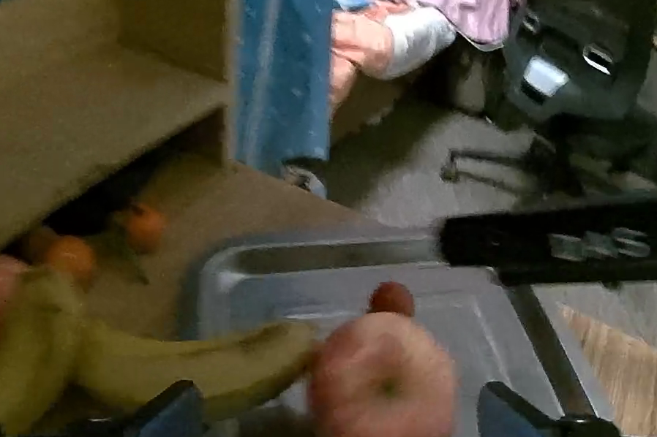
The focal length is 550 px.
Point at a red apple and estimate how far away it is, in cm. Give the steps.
Position in the image: (380, 381)
Endpoints: (307, 395), (454, 395)
Size in pixels = 454 - 307 = 147 px
True size ~ 5.7 cm
Distance from the camera = focal length * true size / size in pixels = 550 * 5.7 / 147 = 21.3 cm
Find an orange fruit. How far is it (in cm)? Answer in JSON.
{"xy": [67, 255], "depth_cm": 27.3}
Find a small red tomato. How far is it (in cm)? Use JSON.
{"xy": [392, 298], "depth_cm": 27.1}
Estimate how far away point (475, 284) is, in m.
0.325
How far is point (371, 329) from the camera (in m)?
0.214
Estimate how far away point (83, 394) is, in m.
0.239
